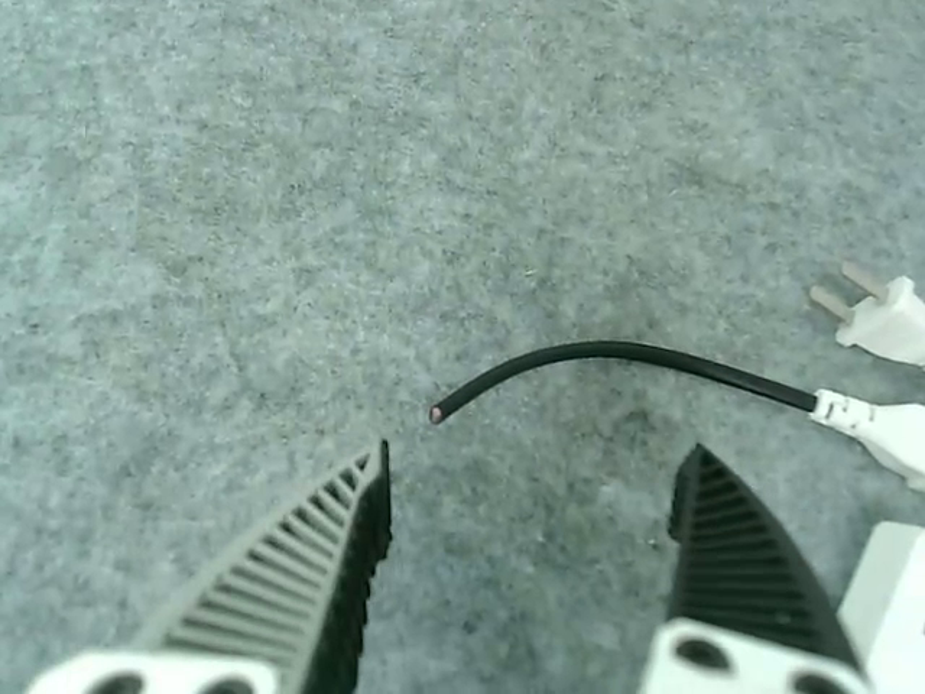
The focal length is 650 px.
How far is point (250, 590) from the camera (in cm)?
8.7
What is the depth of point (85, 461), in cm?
16.2
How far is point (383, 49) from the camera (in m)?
0.23
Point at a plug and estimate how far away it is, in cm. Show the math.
Position in the image: (885, 324)
Edges: (862, 347), (878, 281)
Size in the image = √((878 - 862)² + (347 - 281)²) = 68 px
Real size ≈ 2.1 cm
Depth = focal length · real size / size in the image = 650 · 2.1 / 68 = 20.1 cm
